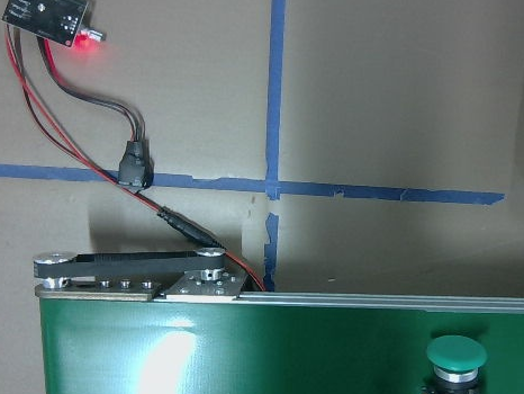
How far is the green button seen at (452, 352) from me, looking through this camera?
It's about 347 mm away.
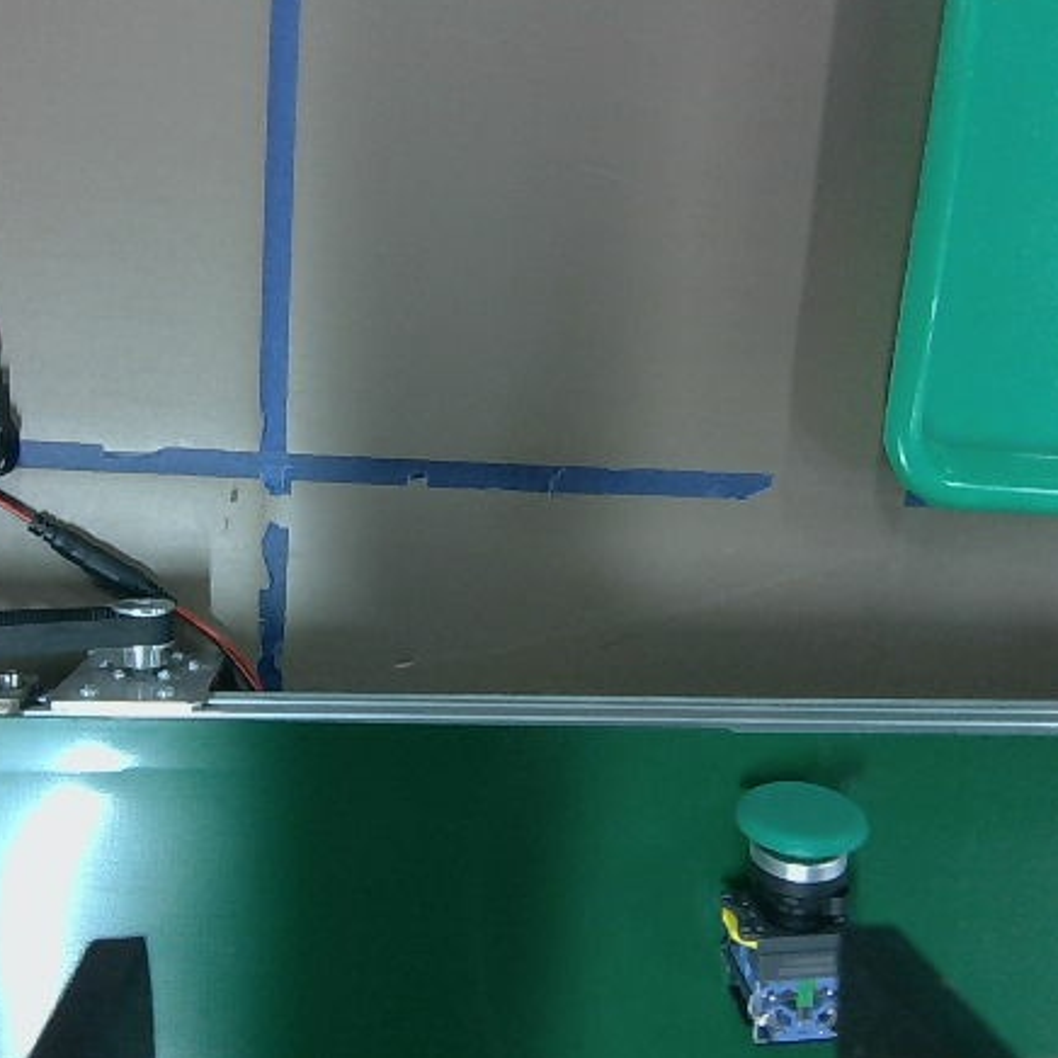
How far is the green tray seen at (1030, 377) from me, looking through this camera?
It's about 416 mm away.
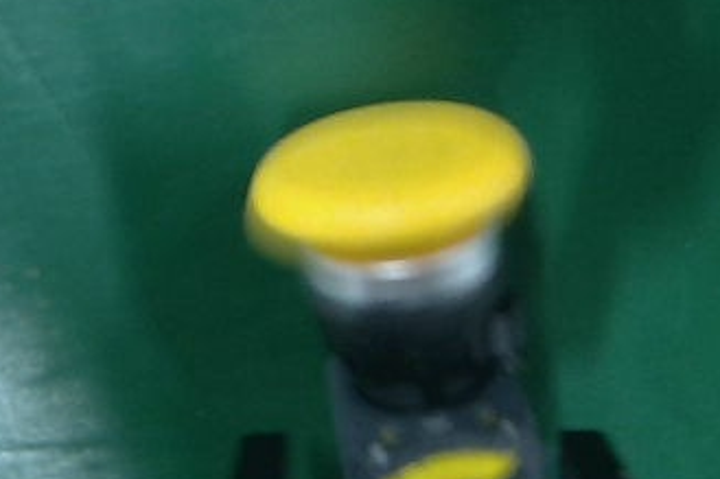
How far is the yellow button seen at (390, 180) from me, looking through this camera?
It's about 140 mm away.
